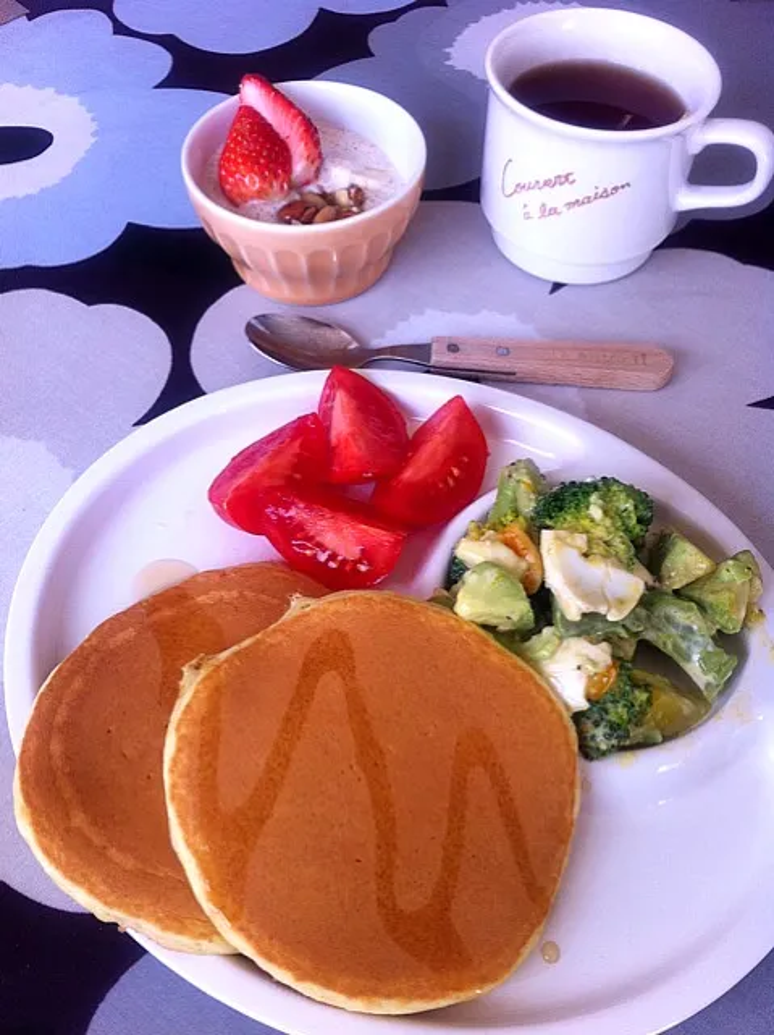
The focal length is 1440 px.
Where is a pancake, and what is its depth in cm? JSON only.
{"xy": [372, 802], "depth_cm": 39.6}
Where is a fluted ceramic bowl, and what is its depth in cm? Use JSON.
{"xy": [314, 245], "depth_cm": 49.9}
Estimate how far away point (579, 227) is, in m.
0.52
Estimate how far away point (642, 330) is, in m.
0.54
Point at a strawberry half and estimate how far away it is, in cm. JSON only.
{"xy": [286, 126], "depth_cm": 52.5}
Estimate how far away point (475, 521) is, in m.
0.46
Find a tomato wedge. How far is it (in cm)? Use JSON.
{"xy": [330, 536], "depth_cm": 45.0}
